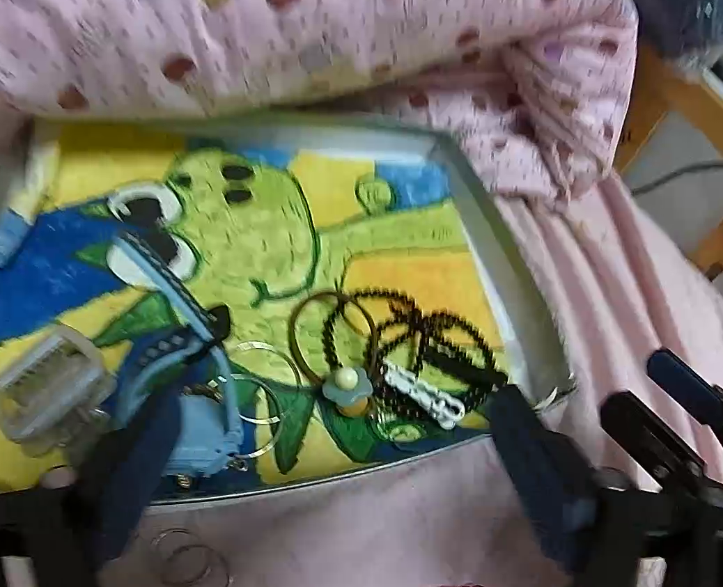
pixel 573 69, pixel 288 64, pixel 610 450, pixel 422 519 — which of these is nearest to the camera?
pixel 422 519

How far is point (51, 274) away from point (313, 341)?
0.538 ft

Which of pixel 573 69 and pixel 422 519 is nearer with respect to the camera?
pixel 422 519

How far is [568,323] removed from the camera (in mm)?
317

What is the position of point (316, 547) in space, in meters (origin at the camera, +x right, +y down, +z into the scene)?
(-0.020, 0.123, 0.180)

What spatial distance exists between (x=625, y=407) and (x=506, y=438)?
80mm

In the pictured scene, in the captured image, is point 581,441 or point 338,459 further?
point 581,441

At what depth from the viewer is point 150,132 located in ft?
0.87

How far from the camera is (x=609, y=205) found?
42.8 centimetres

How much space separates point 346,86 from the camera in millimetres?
272

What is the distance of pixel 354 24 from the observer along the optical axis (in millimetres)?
214

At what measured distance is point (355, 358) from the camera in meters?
0.24

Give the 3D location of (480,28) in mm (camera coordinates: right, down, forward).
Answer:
(86, -182, 248)

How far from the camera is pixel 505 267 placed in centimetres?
30.8

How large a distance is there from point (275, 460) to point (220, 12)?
0.780 ft

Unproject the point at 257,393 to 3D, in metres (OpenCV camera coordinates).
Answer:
(-0.054, 0.053, 0.215)

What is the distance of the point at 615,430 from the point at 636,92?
1.570 feet

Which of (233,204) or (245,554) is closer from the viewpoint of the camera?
(245,554)

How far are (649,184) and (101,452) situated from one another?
568 millimetres

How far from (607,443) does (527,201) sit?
24.0 centimetres

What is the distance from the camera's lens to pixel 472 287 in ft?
1.00

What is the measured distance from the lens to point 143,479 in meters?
0.08

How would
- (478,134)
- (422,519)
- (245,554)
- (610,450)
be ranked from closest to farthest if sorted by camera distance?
(245,554)
(422,519)
(610,450)
(478,134)
